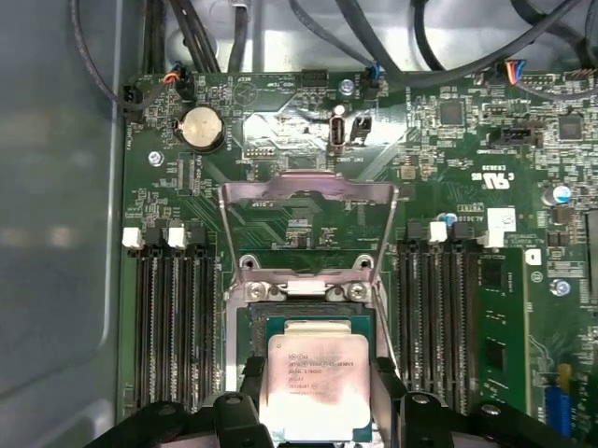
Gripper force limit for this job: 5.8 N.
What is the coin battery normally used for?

It keeps the board's clock and settings powered when the machine is off.

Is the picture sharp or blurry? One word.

Sharp

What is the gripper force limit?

The gripper force limit is 5.8 N.

What's the range from the camera to the chip at [317, 398]? Answer in inches.

6.1 in

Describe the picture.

A gripper holds a processor over an open socket on a green server motherboard, with black memory slots on both sides and cables along the top.

